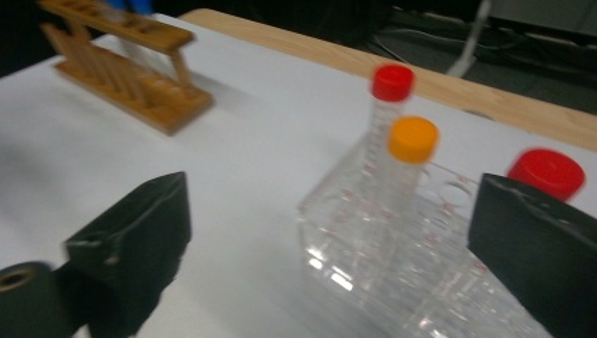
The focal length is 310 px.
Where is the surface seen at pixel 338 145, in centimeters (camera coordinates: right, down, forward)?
(4.0, -2.2, 30.2)

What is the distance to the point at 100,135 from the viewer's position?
1.075 ft

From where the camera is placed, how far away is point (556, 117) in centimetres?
34.4

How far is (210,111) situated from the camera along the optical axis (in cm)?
34.7

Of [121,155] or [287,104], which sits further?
[287,104]

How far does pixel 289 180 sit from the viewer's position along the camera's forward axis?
27.4 cm

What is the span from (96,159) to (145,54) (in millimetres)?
136

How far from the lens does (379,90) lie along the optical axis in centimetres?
15.3

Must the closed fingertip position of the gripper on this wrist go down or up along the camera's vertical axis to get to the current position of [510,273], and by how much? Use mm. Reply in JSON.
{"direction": "down", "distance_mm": 19}

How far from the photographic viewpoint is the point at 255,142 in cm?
30.9

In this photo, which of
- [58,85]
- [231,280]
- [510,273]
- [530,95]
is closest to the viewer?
[510,273]

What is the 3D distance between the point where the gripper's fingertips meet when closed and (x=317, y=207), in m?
0.06

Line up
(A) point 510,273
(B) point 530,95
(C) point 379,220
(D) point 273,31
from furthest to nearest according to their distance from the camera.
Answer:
(B) point 530,95 > (D) point 273,31 > (C) point 379,220 > (A) point 510,273

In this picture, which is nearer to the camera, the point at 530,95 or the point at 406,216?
the point at 406,216

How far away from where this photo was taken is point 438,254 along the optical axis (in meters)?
0.15

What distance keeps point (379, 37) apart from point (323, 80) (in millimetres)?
1620

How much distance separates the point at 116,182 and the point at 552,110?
47.6 cm

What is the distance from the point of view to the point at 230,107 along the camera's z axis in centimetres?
35.2

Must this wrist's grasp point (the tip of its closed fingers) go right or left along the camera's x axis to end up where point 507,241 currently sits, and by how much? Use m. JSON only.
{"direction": "right", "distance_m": 0.042}

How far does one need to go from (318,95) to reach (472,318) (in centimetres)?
28.2

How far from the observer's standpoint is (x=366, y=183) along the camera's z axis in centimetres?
17.8

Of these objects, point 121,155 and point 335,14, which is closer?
point 121,155

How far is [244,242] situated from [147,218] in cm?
17.6

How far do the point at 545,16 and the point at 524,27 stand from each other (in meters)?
0.45

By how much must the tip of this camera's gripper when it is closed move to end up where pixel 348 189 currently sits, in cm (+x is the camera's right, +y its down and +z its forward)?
(2.0, 0.5, 6.4)

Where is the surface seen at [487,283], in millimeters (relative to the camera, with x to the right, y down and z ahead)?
(85, 52, 136)

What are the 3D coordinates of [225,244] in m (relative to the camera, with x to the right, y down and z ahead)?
(-0.055, 0.058, 0.234)
